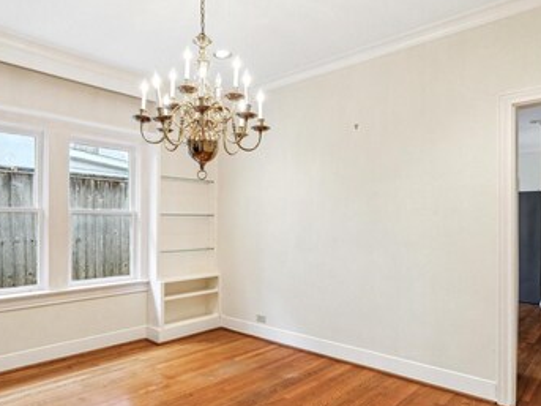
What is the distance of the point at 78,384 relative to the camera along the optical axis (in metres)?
3.16

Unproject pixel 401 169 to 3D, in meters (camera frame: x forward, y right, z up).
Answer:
(3.77, 1.12, 0.27)

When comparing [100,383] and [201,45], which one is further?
[100,383]

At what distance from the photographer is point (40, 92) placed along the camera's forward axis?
3726mm

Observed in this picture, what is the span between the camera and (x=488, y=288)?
3269mm

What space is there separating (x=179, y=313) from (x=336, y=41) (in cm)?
341

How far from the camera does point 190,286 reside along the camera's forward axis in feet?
16.6

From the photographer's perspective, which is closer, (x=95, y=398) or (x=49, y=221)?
(x=95, y=398)

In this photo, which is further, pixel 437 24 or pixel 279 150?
pixel 279 150

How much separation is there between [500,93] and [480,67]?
10.8 inches

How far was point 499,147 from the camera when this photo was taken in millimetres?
3284

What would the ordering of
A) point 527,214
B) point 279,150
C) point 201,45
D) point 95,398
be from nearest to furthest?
point 201,45 < point 95,398 < point 279,150 < point 527,214

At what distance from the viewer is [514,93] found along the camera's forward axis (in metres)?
3.25

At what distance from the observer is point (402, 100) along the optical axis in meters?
3.79

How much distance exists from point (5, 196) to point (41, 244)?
1.79 feet

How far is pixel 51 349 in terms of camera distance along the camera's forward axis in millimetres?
3664

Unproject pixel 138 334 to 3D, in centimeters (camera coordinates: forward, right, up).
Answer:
(445, -153, -151)

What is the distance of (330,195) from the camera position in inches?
166

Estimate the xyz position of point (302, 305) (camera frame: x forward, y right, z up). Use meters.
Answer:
(4.39, 0.31, -1.12)

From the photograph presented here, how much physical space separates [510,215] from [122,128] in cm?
367

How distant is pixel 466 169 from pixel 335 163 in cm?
119

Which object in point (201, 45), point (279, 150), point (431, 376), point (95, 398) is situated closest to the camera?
point (201, 45)

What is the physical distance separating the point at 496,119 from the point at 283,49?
1.88m
